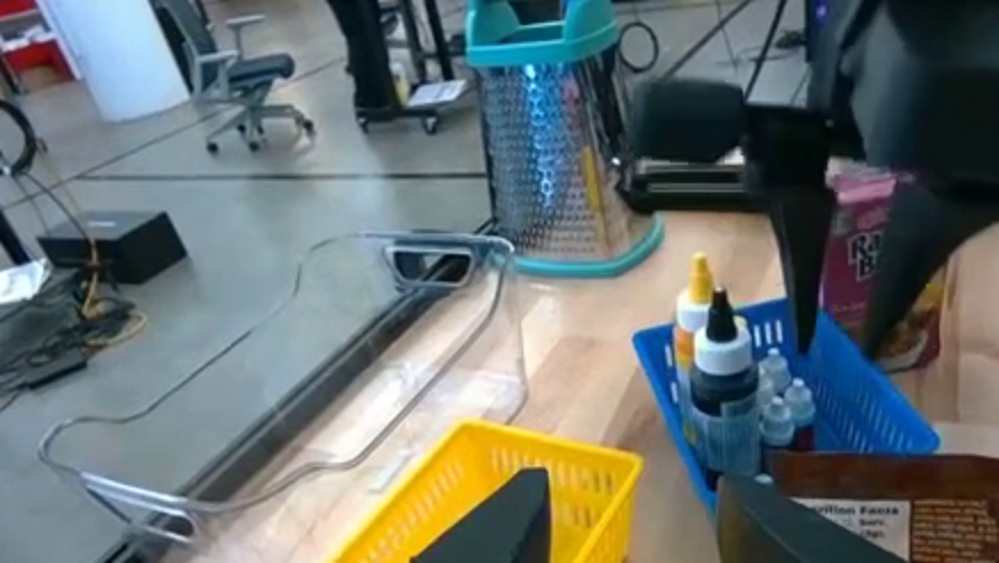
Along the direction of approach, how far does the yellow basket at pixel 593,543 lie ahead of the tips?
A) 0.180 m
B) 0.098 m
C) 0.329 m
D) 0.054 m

A

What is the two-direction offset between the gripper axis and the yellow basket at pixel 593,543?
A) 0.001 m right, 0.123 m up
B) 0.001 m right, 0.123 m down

B

